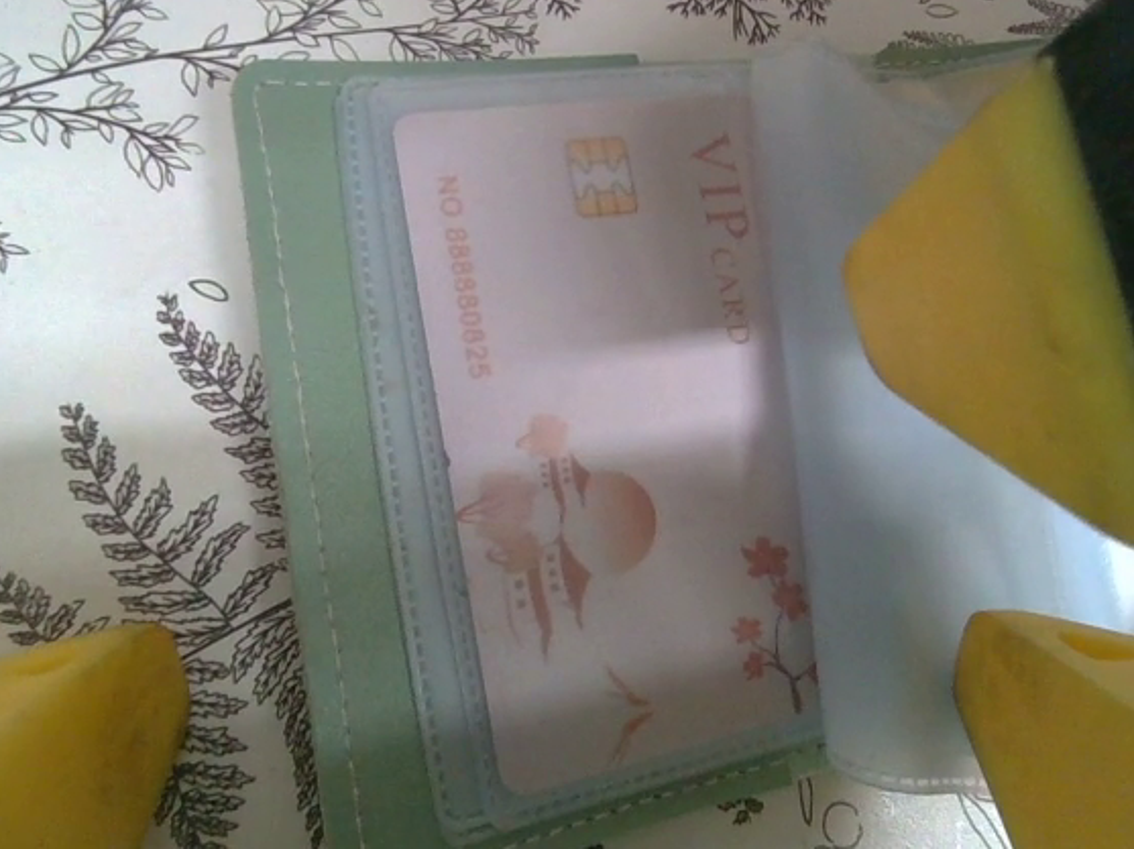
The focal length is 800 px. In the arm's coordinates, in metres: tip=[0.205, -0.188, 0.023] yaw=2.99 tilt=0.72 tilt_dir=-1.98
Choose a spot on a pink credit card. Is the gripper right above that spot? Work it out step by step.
Pink credit card: pixel (589, 442)
Where the gripper would land: (565, 649)
Offset right in the picture ≈ 0.003 m
Offset up in the picture ≈ 0.026 m
Picture right, in the arm's axes = (cos(yaw), sin(yaw)) = (cos(2.99), sin(2.99)) = (-0.989, 0.151)
Picture up, in the arm's axes = (-sin(yaw), cos(yaw)) = (-0.151, -0.989)
Move = offset right × picture right + offset up × picture up = 0.003 × (-0.989, 0.151) + 0.026 × (-0.151, -0.989) = (-0.007, -0.025) m
Goal = tip + move = (0.205, -0.188) + (-0.007, -0.025) = (0.198, -0.213) m
Distance to move = √((-0.007)² + (-0.025)²) = 0.026 m
Lined up (within 0.02 m)? 0.026 ≥ 0.02, so no
